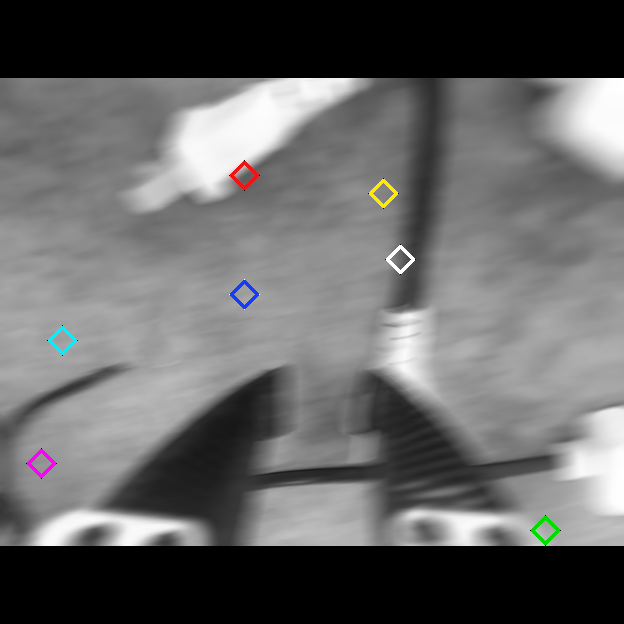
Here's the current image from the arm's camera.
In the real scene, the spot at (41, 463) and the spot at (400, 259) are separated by fifteen centimetres, point to point.
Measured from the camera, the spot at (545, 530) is seventeen centimetres away.
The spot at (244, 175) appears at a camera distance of eleven centimetres.
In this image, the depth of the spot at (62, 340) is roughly fourteen centimetres.
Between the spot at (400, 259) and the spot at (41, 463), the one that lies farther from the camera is the spot at (41, 463).
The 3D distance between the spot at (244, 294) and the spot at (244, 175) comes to three centimetres.
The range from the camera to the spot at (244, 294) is thirteen centimetres.
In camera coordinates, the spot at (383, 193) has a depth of twelve centimetres.
